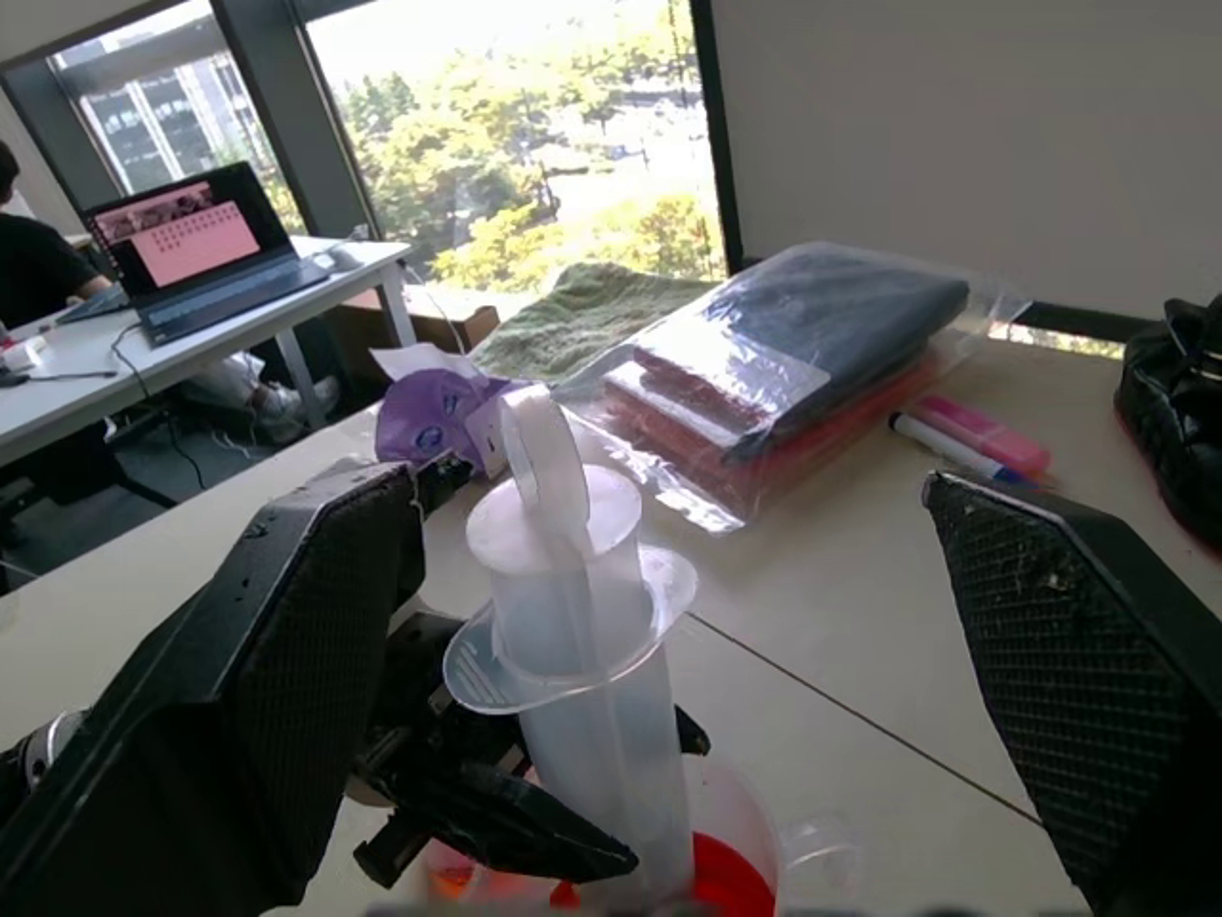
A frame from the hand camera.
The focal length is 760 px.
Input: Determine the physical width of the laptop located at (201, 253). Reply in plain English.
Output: Measured across, the laptop located at (201, 253) comes to 1.1 feet.
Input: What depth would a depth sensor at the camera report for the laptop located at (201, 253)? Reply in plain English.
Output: In this image, the depth of the laptop located at (201, 253) is roughly 5.0 feet.
